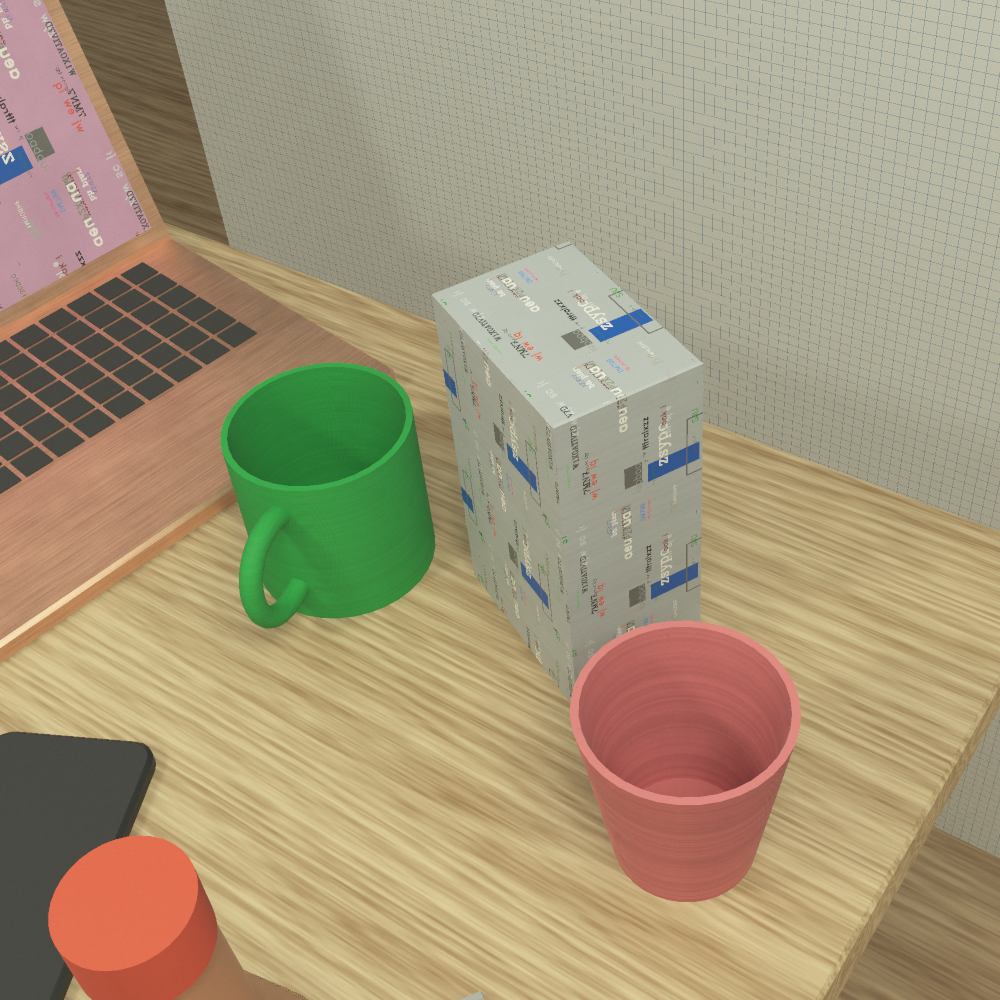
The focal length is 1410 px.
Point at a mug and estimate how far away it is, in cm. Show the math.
Position in the image: (335, 524)
Edges: (309, 365), (344, 617)
Span in pixels = sqrt((344 - 309)^2 + (617 - 365)^2) = 254 px
Real span ≈ 11.6 cm
Depth = focal length * real span / span in pixels = 1410 * 11.6 / 254 = 64.4 cm
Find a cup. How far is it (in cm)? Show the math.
Position in the image: (685, 743)
Edges: (654, 623), (742, 878)
Span in pixels = sqrt((742 - 654)^2 + (878 - 623)^2) = 270 px
Real span ≈ 10.0 cm
Depth = focal length * real span / span in pixels = 1410 * 10.0 / 270 = 52.2 cm
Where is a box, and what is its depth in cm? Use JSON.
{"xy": [574, 454], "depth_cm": 49.3}
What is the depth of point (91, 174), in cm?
82.3
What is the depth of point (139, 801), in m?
0.574
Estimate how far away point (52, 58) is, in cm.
79.6
